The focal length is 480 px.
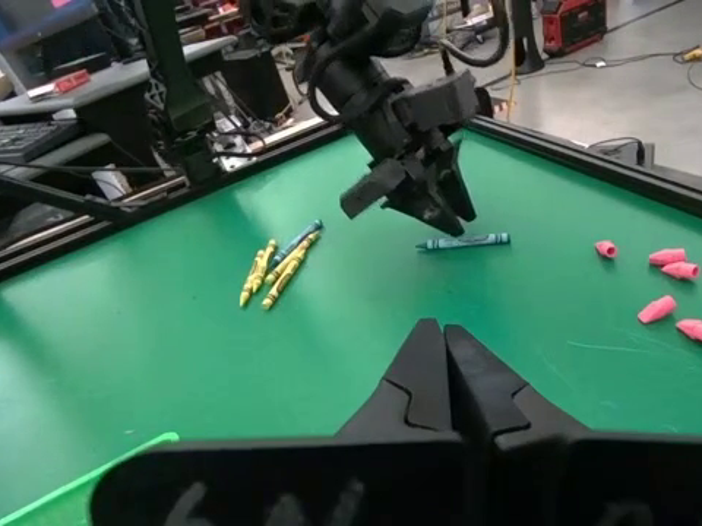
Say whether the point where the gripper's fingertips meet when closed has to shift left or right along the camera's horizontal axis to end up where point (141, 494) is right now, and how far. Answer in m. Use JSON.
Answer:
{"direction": "left", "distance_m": 0.038}

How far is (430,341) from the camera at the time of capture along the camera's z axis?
0.091m

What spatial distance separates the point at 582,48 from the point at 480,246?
4.057m

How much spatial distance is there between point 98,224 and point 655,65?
11.625 feet

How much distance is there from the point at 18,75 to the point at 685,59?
3.601 meters

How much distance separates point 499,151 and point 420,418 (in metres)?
0.608

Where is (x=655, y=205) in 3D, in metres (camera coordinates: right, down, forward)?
(0.291, -0.055, 0.424)

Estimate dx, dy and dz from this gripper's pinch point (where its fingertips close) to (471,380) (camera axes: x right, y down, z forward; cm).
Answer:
(-0.2, 0.0, -3.0)

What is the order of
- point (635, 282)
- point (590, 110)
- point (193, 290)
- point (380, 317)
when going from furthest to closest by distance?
point (590, 110) > point (193, 290) > point (380, 317) > point (635, 282)

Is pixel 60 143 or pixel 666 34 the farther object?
pixel 666 34

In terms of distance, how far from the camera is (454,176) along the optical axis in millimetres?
444

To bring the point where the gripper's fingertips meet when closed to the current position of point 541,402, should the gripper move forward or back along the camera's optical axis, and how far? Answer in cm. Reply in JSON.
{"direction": "back", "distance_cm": 3.9}

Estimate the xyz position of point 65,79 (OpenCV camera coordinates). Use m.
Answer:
(-0.725, -0.469, 1.289)

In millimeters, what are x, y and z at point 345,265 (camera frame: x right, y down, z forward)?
(-4, 2, 505)

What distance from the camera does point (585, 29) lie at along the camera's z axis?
359.4 centimetres

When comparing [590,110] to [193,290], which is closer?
[193,290]

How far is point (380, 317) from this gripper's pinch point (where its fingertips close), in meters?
0.312

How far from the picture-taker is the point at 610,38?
3672 millimetres

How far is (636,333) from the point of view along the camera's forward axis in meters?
0.313

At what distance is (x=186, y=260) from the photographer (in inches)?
24.71

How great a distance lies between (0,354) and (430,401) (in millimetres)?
649

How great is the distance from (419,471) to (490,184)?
0.553m

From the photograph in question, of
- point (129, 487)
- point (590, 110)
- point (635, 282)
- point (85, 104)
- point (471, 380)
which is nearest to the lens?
point (129, 487)

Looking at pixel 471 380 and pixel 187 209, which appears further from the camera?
pixel 187 209

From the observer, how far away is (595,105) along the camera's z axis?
9.019ft

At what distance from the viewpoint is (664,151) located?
2.116 metres

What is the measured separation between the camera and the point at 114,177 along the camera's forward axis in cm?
102.6
